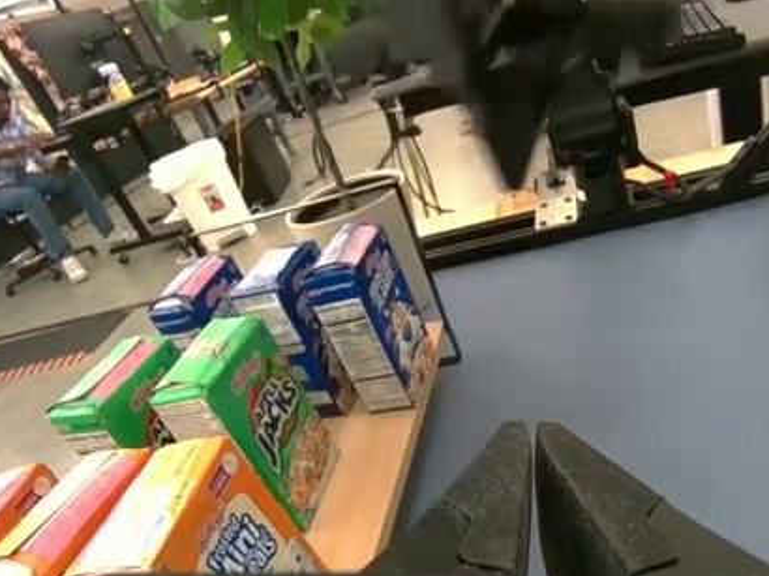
From one end to the other, the blue box at (x=361, y=297) is roughly 5 inches.
